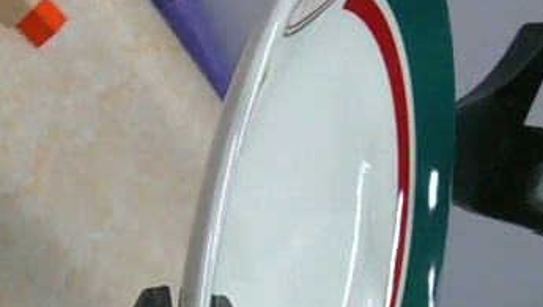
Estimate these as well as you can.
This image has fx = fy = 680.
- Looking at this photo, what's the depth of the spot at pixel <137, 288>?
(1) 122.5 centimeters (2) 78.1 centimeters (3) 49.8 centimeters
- (3)
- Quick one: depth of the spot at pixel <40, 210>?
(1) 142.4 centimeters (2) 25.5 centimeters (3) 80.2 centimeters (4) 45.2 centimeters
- (4)
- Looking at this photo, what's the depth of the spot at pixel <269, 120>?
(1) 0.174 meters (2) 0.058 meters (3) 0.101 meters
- (1)
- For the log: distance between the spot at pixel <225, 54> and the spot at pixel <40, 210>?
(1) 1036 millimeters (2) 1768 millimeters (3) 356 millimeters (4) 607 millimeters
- (3)
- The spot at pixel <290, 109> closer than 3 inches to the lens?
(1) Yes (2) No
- (2)
